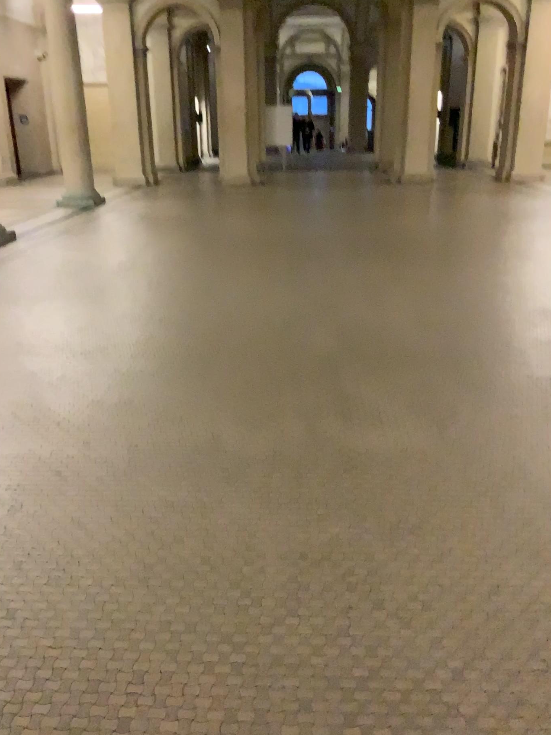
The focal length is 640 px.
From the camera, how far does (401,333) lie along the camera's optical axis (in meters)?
4.51

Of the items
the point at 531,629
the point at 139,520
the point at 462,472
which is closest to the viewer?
the point at 531,629

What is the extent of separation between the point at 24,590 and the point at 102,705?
23.0 inches

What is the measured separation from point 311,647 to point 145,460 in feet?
4.27

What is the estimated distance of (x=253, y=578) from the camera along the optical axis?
2181mm

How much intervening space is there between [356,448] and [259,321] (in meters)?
2.02

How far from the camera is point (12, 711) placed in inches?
67.3

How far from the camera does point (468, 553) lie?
228 cm

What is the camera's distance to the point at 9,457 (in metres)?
2.96

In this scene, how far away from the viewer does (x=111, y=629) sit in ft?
6.48

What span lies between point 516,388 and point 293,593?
82.0 inches

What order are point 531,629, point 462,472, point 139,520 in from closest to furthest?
1. point 531,629
2. point 139,520
3. point 462,472

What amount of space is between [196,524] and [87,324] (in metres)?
2.76

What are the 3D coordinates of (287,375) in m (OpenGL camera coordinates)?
(0.07, -0.05, -3.83)

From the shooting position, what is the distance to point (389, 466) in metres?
2.84

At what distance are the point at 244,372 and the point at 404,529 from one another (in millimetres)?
1717

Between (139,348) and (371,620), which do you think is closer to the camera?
(371,620)

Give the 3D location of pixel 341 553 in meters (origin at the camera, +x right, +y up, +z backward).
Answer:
(0.23, -0.66, -2.30)

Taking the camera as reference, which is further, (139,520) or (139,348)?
(139,348)

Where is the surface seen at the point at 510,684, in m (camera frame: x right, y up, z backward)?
(0.64, -0.87, -1.78)

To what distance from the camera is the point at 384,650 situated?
1.89 metres

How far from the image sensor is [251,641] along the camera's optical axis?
192cm
